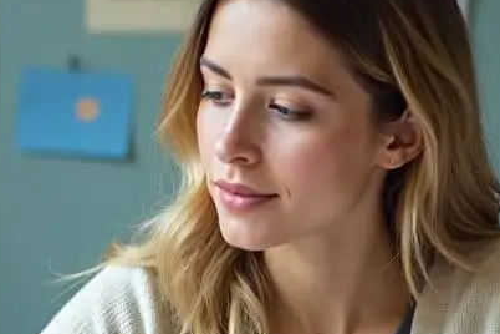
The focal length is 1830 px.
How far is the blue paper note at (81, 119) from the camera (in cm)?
258.6
